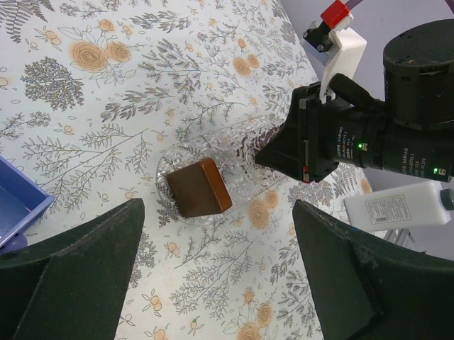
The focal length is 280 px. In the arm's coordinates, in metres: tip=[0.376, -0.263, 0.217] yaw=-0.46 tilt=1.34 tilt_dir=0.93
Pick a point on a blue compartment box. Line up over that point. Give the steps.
Blue compartment box: pixel (24, 202)
Spot straight below the gripper: (110, 245)
Gap right in the image: about -0.085 m
Gap up in the image: about 0.030 m
Image right, in the arm's axes = (cos(yaw), sin(yaw)) = (cos(-0.46), sin(-0.46)) = (0.896, -0.444)
Image up, in the arm's axes = (-sin(yaw), cos(yaw)) = (0.444, 0.896)
Move = gap right * image right + gap up * image up = -0.085 * (0.896, -0.444) + 0.030 * (0.444, 0.896) = (-0.063, 0.065) m
New position = tip + move = (0.376, -0.263) + (-0.063, 0.065) = (0.313, -0.198) m
Length of the move = sqrt((-0.063)^2 + 0.065^2) = 0.091 m
Already lined up (within 0.02 m)? 0.091 >= 0.02, so no
